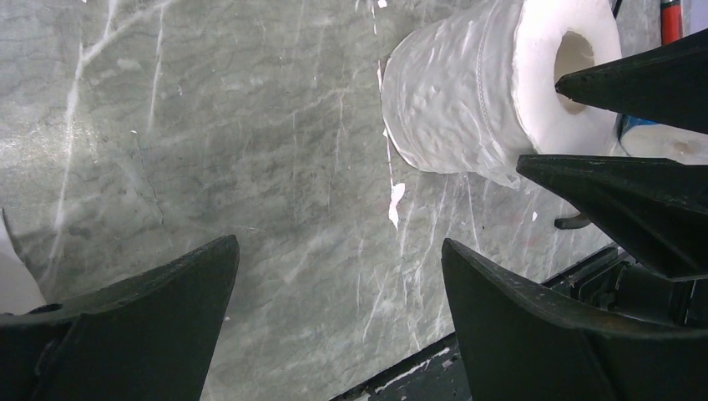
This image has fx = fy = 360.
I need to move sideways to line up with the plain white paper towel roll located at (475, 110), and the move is 7 cm to the right.
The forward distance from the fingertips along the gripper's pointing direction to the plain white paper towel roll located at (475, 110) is 7 cm.
